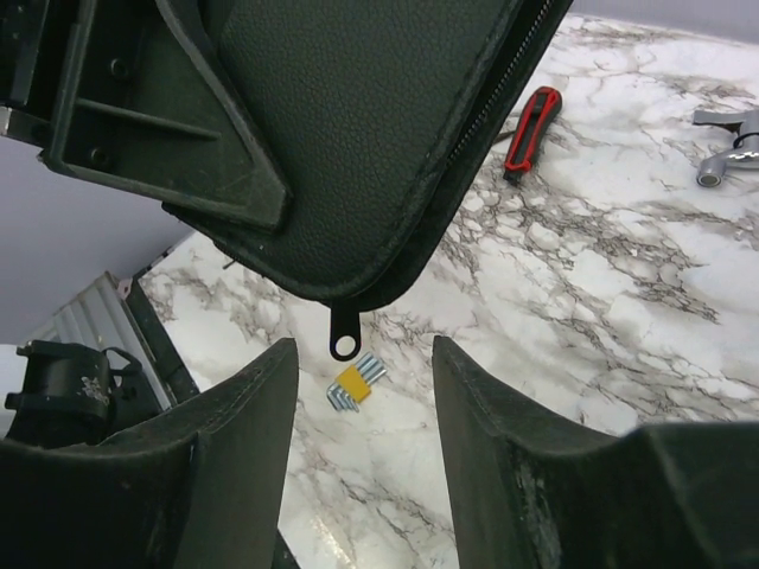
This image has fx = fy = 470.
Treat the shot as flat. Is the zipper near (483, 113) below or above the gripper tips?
The zipper near (483, 113) appears above the gripper tips in the shot.
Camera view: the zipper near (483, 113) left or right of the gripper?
Confirmed: right.
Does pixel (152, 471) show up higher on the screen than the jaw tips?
No.
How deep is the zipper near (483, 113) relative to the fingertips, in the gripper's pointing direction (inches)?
Estimated 1.3 in.
